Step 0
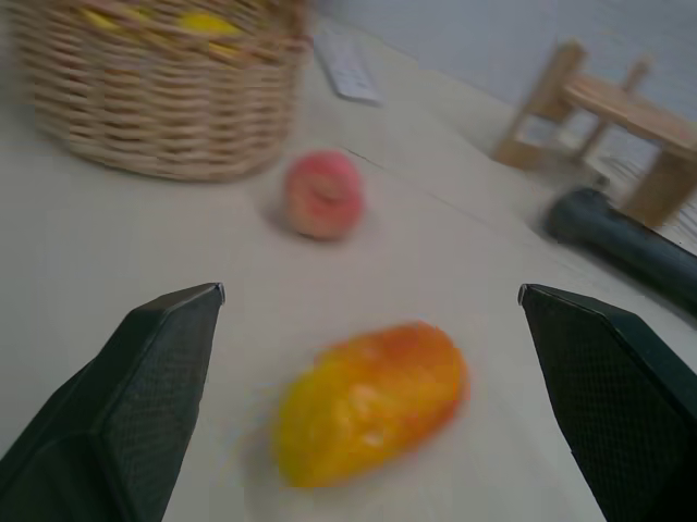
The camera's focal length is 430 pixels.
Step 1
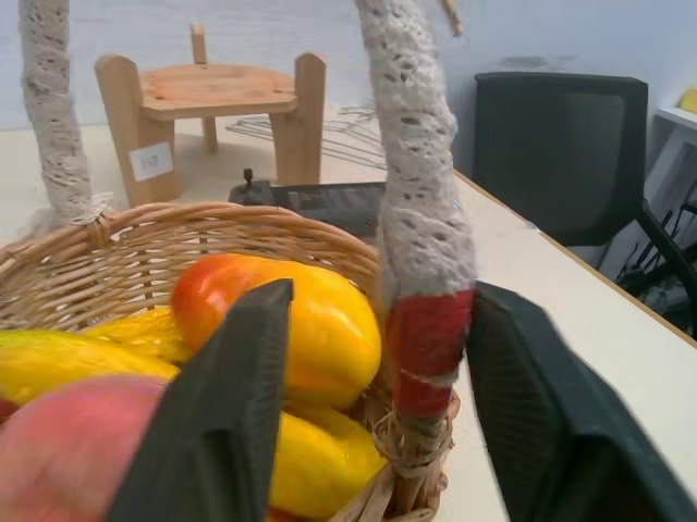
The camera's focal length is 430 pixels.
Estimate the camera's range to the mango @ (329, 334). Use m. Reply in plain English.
About 0.175 m.

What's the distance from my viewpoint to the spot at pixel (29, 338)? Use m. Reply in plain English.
About 0.174 m from the camera.

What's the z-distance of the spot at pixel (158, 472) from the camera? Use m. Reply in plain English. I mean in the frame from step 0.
About 0.067 m.

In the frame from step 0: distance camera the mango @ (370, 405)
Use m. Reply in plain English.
Estimated at 0.179 m.

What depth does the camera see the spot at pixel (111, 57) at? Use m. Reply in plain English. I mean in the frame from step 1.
Roughly 0.370 m.

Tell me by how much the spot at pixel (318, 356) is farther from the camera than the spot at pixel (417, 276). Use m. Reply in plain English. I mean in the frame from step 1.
The spot at pixel (318, 356) sits 0.095 m further back.

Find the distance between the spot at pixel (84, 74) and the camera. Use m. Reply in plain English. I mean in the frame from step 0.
It's 0.252 m away.

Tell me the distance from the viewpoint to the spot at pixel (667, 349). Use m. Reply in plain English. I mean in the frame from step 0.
Close to 0.065 m.

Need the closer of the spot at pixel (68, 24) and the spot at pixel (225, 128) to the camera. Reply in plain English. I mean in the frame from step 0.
The spot at pixel (68, 24) is closer to the camera.

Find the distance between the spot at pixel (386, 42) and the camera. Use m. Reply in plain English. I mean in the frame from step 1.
0.084 m.

